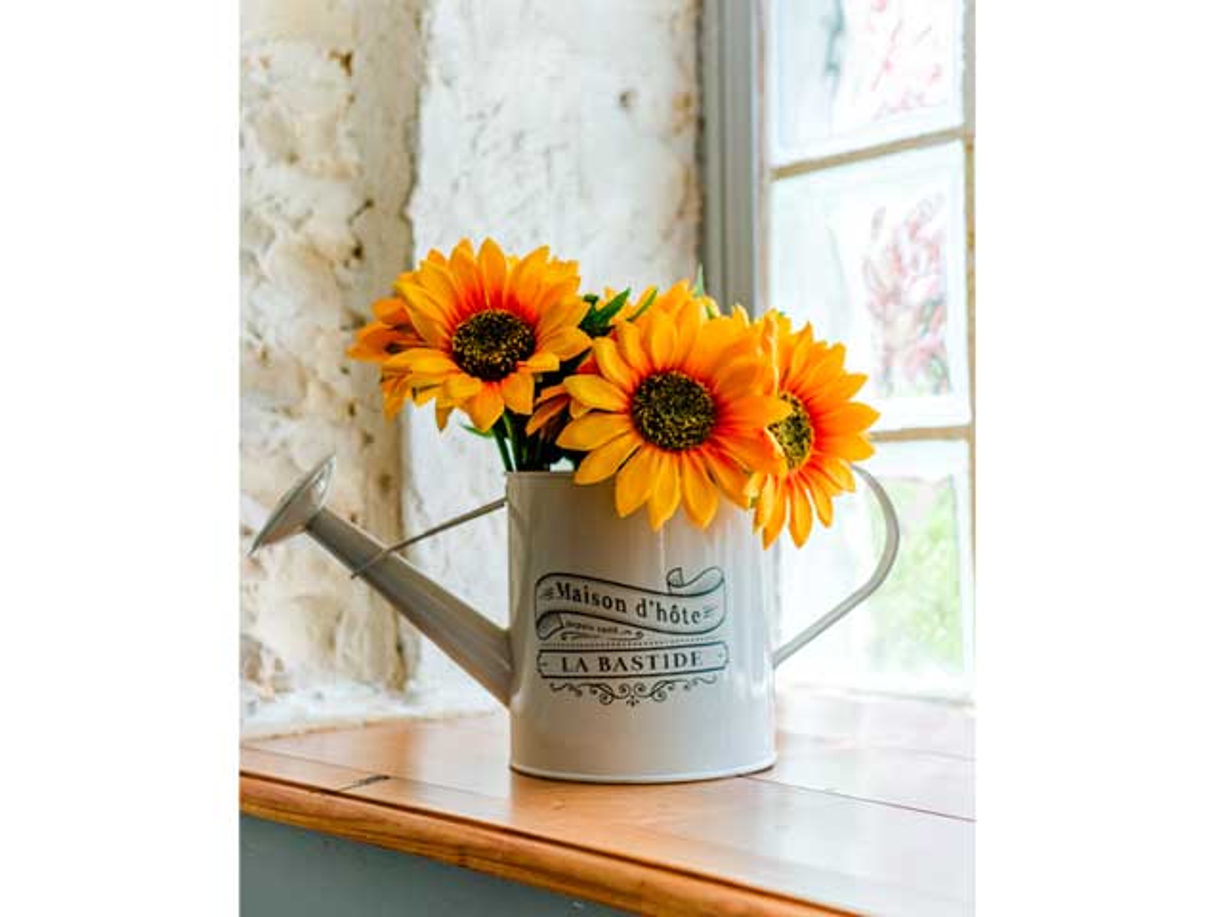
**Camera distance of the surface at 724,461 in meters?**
1.056m

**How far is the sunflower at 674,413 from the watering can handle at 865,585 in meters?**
0.173m

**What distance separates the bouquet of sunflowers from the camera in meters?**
1.055m

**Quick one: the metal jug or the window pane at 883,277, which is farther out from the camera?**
the window pane

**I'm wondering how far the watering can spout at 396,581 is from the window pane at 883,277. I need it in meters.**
0.464m

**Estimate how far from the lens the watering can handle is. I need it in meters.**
1.150m

